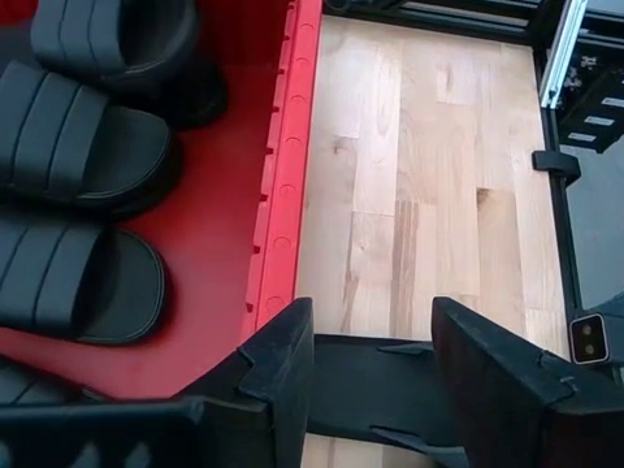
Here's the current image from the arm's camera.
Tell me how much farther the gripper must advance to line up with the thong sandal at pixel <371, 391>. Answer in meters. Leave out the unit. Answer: 0.206
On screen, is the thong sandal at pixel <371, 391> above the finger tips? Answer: no
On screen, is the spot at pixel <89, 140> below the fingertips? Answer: no
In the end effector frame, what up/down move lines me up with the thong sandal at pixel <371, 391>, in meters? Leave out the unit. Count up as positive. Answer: -0.198
